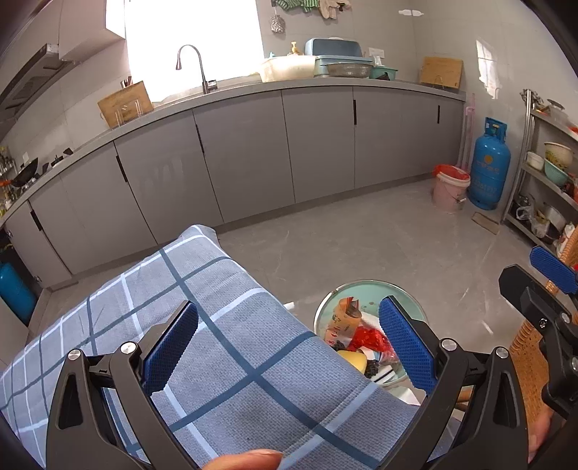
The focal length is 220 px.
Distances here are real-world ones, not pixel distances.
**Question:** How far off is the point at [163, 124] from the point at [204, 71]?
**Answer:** 61.6 centimetres

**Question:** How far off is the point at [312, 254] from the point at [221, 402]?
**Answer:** 90.1 centimetres

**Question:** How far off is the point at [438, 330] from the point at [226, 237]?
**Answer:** 115.5 centimetres

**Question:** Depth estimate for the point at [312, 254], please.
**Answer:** 106.5 centimetres

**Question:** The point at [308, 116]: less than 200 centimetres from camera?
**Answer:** Yes

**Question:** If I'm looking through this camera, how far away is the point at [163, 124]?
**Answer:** 80.6 centimetres

